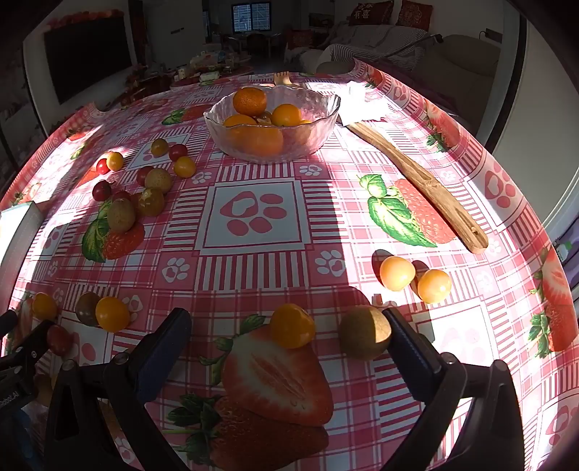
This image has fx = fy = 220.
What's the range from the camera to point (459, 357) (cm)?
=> Approximately 9.0 cm
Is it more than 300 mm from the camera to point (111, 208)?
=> No
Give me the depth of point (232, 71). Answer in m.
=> Approximately 1.346 m
